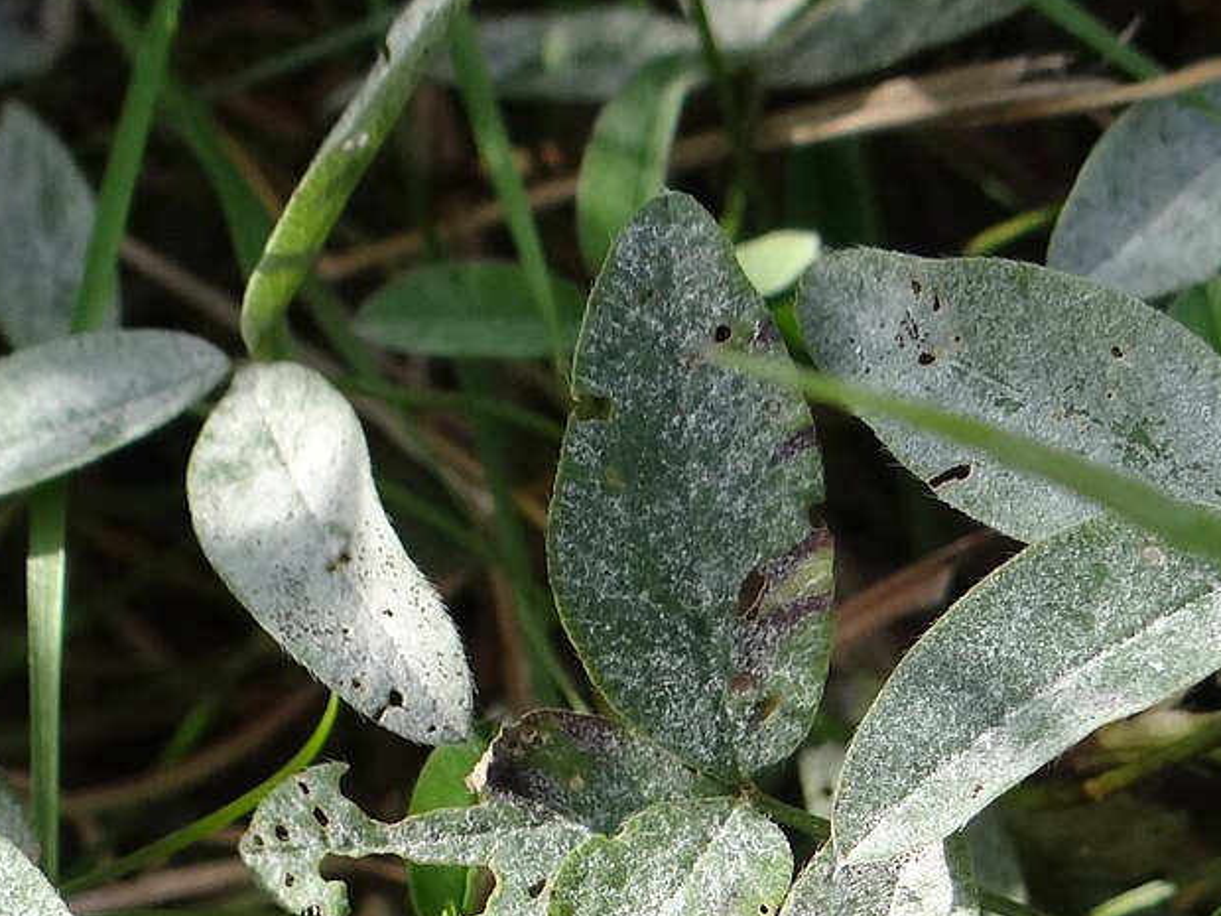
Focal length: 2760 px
the narrow oval leaflet seen at (692, 505) width, estimated:
0.018 m
the narrow oval leaflet seen at (692, 505) length:
0.038 m
